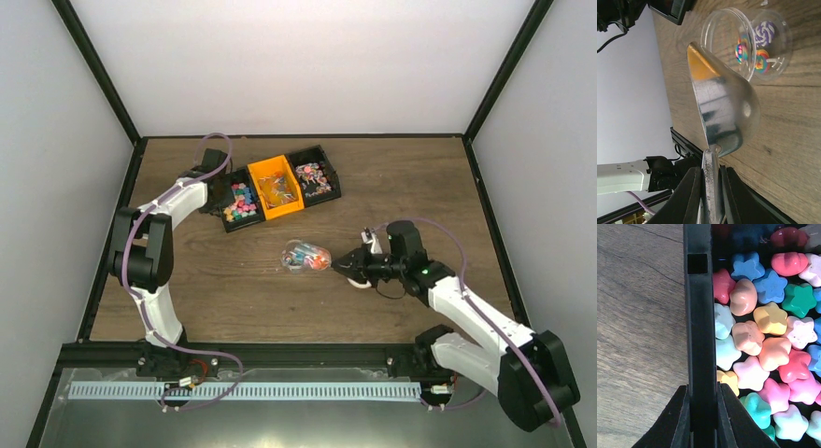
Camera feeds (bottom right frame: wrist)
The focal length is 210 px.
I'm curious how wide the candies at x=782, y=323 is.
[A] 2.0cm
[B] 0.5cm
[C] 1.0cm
[A]

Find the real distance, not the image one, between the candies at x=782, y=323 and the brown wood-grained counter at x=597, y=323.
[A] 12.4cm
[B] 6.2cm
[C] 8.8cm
[A]

